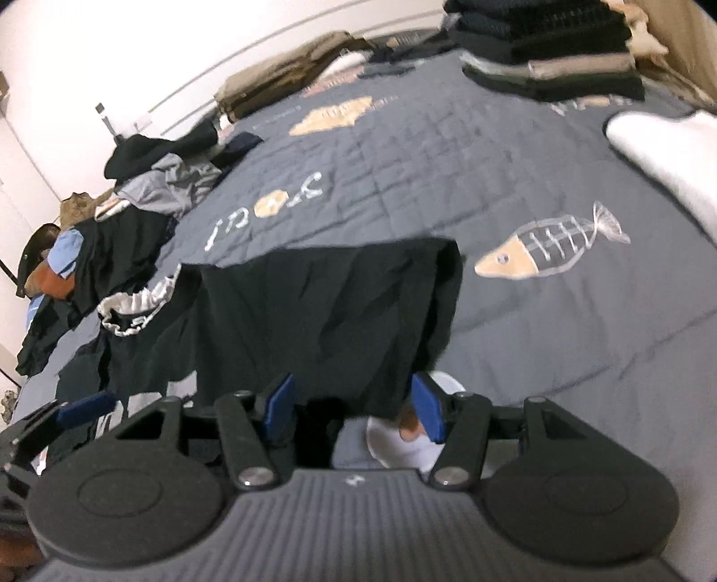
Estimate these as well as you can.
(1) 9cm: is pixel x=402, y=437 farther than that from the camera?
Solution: Yes
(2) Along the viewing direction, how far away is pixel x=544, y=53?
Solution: 34.3cm
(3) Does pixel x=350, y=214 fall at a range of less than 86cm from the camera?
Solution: Yes
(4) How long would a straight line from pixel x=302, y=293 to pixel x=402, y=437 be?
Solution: 14.5cm
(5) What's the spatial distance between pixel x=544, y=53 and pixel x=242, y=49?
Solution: 150.8cm
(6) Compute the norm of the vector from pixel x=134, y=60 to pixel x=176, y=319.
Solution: 189.6cm
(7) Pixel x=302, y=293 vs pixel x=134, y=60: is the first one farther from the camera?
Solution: No
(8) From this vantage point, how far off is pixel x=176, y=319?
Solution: 35.1cm
